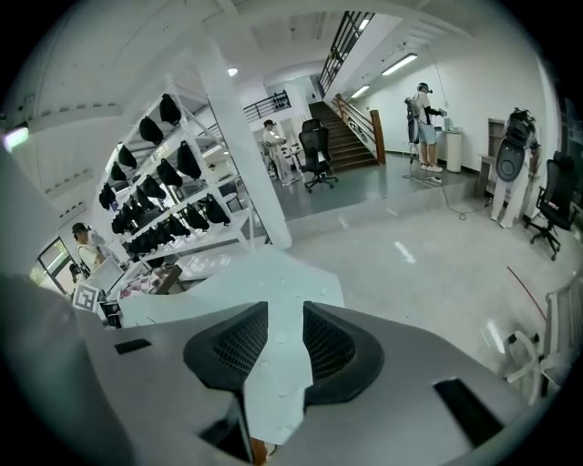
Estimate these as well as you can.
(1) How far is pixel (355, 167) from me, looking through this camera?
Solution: About 2.89 m
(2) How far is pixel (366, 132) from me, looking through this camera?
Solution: About 2.75 m
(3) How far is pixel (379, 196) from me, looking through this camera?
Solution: About 1.53 m
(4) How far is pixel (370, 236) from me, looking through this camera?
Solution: About 1.42 m
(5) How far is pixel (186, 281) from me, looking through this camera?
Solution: About 1.68 m
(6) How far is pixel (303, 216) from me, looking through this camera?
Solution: About 1.70 m
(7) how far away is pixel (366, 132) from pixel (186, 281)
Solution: About 4.86 m
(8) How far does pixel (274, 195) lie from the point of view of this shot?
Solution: About 1.47 m
